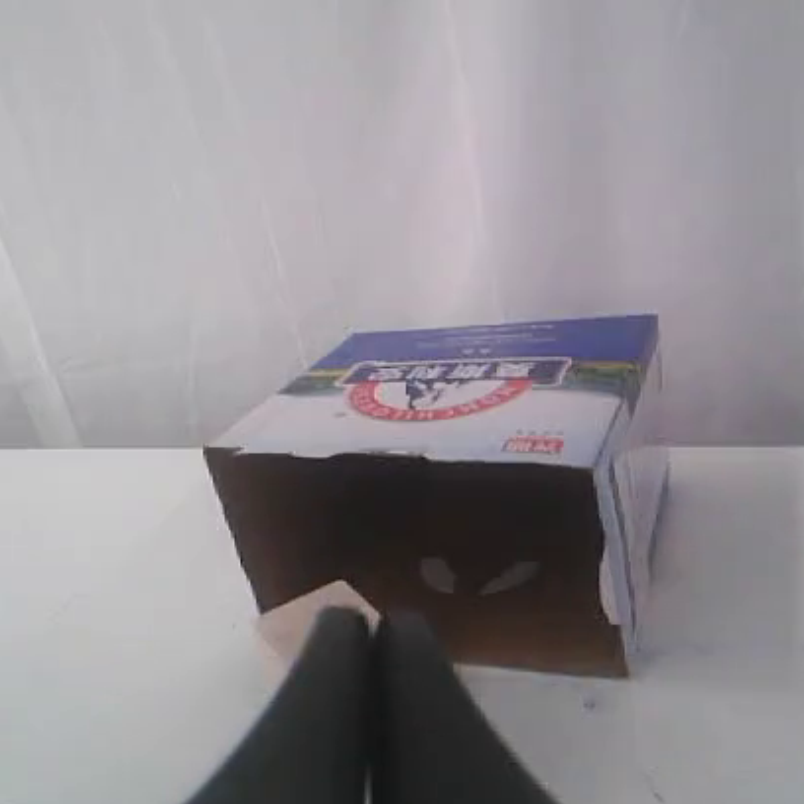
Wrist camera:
Report fingertip-to-cardboard box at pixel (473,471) range.
=> Around 39.6 cm
